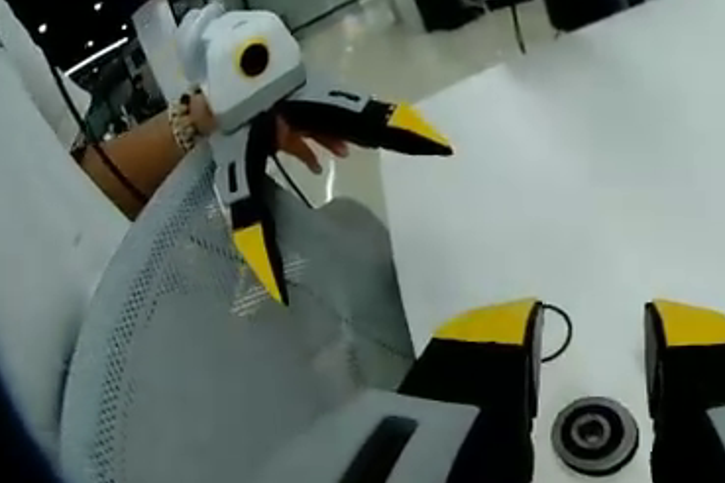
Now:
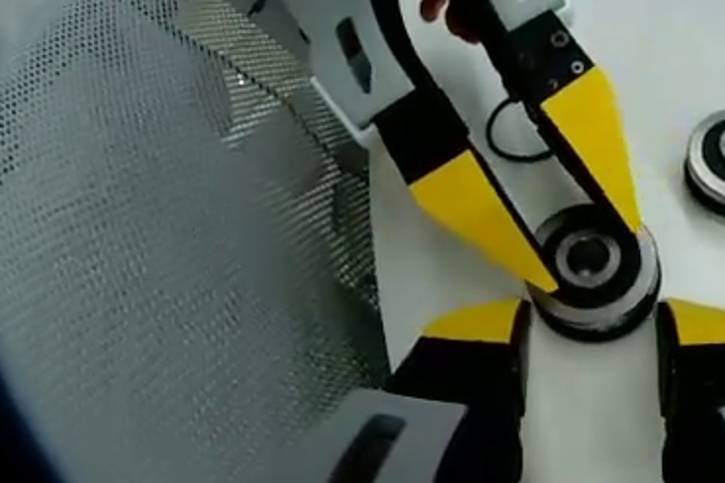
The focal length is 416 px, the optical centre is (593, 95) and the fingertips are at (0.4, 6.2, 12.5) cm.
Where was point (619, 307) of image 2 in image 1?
[614, 454]
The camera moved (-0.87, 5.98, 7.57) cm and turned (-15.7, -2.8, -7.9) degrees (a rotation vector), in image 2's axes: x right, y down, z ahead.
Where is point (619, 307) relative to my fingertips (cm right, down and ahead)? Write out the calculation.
Match in image 1: (614, 454)
Lens distortion: too large to triangulate
Estimated depth ≈ 10.8 cm
Right of the camera ≈ 0.7 cm
Down from the camera ≈ 6.1 cm
From the fingertips = (right, down, depth) - fingertips = (0.7, 6.1, 10.8) - (0.4, 6.2, 12.5) = (0.3, -0.1, -1.7) cm
Between the fingers? yes
